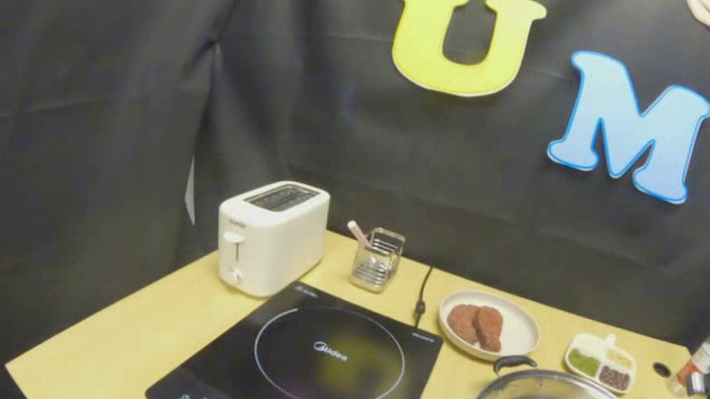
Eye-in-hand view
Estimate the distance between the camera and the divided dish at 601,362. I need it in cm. 51.6 centimeters
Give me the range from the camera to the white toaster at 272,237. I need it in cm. 59.4 centimeters
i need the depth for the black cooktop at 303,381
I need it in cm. 39.5 centimeters
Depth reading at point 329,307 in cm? 56.9 centimeters
